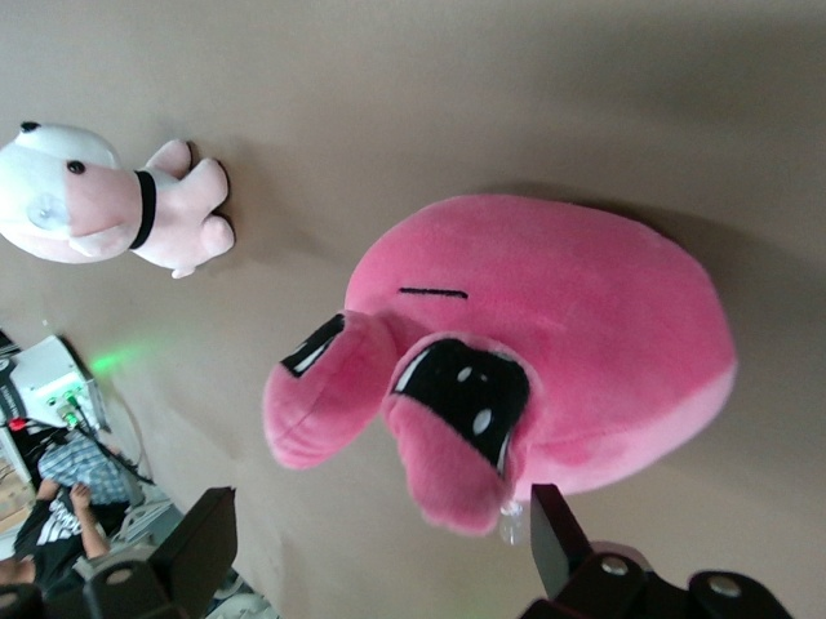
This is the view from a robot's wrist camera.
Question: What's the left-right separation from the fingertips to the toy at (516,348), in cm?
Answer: Right: 4.9 cm.

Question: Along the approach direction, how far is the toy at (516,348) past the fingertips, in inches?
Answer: 1.1 in.

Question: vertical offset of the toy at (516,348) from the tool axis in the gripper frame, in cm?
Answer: Up: 4.3 cm.

